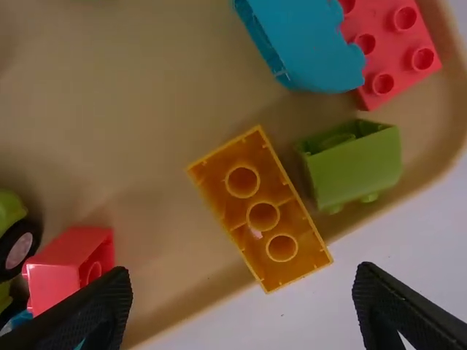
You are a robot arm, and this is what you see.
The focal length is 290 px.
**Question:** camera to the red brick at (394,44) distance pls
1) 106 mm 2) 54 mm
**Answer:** 1)

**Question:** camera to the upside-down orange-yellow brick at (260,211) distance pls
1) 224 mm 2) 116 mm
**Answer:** 2)

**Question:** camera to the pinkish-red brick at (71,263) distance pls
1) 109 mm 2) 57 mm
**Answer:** 1)

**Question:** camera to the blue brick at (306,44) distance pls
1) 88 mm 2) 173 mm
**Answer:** 1)

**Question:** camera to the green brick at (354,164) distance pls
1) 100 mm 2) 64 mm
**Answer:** 1)

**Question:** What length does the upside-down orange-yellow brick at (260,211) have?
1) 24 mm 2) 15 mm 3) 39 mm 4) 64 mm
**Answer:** 4)

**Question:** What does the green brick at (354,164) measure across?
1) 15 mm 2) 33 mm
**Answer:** 2)

